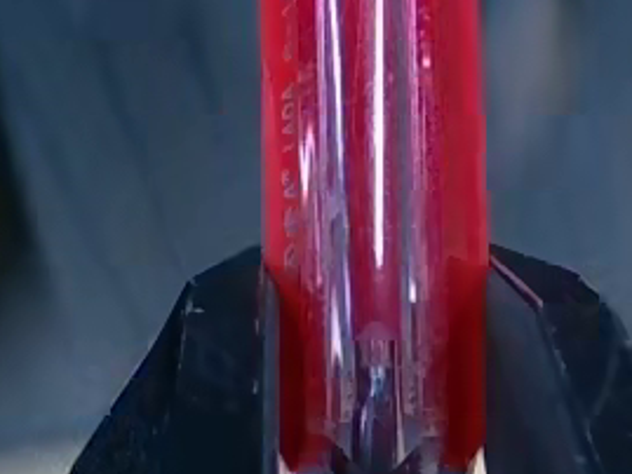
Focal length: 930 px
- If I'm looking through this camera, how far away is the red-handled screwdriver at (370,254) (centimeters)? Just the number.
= 9.2
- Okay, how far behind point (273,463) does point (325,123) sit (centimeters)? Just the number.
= 2.1
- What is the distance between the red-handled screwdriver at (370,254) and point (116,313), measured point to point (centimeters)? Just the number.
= 26.2
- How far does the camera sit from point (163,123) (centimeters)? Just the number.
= 28.3
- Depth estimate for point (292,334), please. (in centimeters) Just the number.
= 9.4
